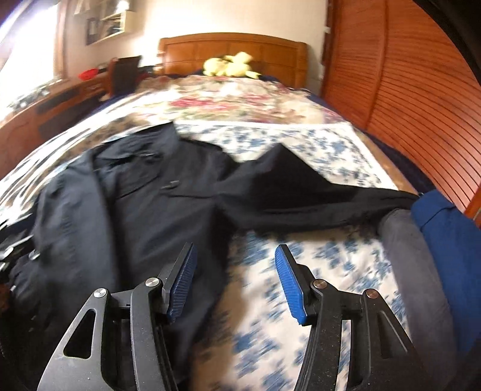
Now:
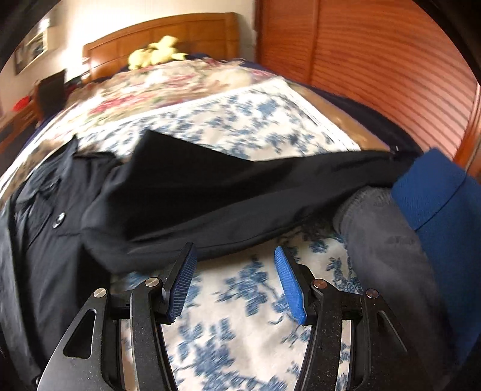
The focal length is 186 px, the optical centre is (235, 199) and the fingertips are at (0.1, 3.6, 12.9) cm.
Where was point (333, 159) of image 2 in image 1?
[381, 192]
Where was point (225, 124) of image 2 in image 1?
[308, 152]
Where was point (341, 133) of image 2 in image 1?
[387, 177]
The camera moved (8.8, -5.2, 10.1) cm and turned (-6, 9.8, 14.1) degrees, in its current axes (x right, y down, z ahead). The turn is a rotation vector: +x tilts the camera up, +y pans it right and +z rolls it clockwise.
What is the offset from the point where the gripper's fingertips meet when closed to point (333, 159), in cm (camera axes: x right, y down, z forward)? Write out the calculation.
Match in image 1: (381, 192)
Lens distortion: too large to triangulate
Depth by eye ≈ 19.5 cm
Right of the camera ≈ 11.6 cm
Down from the camera ≈ -4.7 cm
Offset = (right, down, depth) - fingertips = (11.6, -4.7, 19.5) - (0.1, 3.6, 12.9) = (11.5, -8.3, 6.6) cm
Would the fingertips close on that exact spot? no
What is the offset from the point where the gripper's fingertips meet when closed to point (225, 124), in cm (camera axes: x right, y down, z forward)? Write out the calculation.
Match in image 1: (308, 152)
Lens distortion: too large to triangulate
Depth by eye ≈ 33.1 cm
Right of the camera ≈ -1.8 cm
Down from the camera ≈ -14.1 cm
Offset = (right, down, depth) - fingertips = (-1.8, -14.1, 33.1) - (0.1, 3.6, 12.9) = (-1.9, -17.7, 20.2) cm
Would the fingertips close on that exact spot? no
